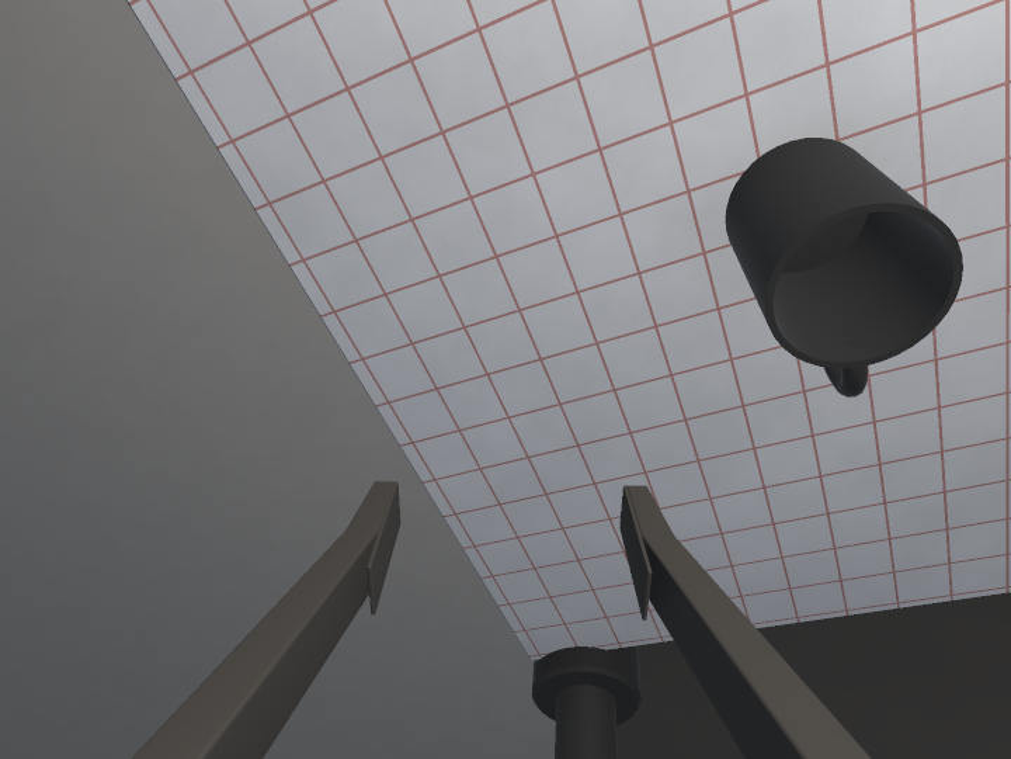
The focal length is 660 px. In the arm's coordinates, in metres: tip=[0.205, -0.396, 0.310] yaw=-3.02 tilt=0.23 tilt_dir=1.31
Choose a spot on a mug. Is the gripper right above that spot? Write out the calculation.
Mug: pixel (848, 266)
Where the gripper would land: (552, 188)
Error right in the image ≈ 0.143 m
Error up in the image ≈ -0.026 m
Image right, in the arm's axes = (cos(yaw), sin(yaw)) = (cos(-3.02), sin(-3.02)) = (-0.993, -0.121)
Image up, in the arm's axes = (-sin(yaw), cos(yaw)) = (0.121, -0.993)
Move = error right * image right + error up * image up = 0.143 * (-0.993, -0.121) + (-0.026) * (0.121, -0.993) = (-0.145, 0.009) m
Target = tip + move = (0.205, -0.396) + (-0.145, 0.009) = (0.060, -0.387) m
Length of the move = sqrt((-0.145)^2 + 0.009^2) = 0.145 m
Lined up (within 0.02 m)? 0.145 >= 0.02, so no
